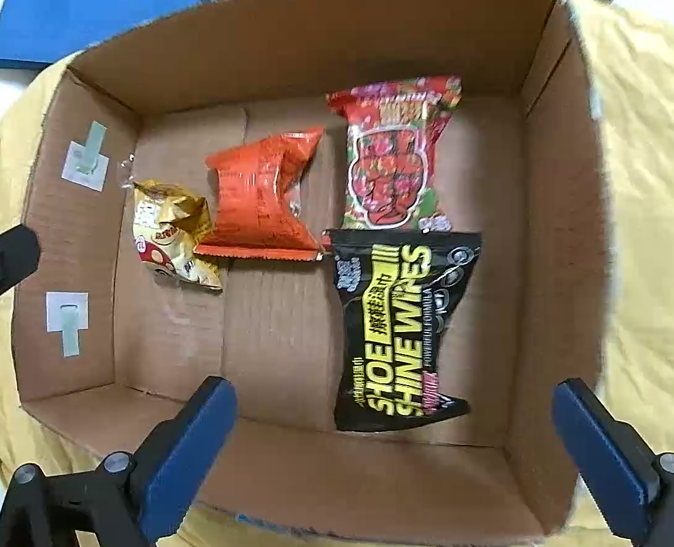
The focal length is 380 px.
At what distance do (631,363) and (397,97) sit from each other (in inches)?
9.12

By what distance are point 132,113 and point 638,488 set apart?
0.38 meters

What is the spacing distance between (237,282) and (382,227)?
113 millimetres

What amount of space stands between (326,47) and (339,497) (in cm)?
24.3

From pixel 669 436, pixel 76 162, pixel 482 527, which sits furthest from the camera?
pixel 76 162

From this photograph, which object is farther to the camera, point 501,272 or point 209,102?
point 209,102

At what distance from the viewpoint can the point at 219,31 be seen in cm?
18.6

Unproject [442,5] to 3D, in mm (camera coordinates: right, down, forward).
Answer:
(48, -136, 151)

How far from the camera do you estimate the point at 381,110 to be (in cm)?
20.5

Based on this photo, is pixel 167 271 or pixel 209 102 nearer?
pixel 167 271

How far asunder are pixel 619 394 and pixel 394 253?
182 millimetres

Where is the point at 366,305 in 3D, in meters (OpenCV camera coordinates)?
(0.015, 0.017, 0.201)

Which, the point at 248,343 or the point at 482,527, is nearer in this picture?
the point at 482,527

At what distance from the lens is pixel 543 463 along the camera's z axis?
0.14 metres

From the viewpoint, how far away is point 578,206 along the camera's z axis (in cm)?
13.4

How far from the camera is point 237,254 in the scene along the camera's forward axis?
236 mm

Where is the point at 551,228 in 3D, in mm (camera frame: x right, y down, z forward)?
(107, -23, 168)

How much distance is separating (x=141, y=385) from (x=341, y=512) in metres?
0.21

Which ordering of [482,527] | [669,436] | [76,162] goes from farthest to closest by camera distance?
1. [76,162]
2. [669,436]
3. [482,527]

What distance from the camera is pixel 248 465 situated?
0.18 metres

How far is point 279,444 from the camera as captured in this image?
8.49 inches

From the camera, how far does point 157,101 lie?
0.27 metres

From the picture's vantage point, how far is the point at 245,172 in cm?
21.1
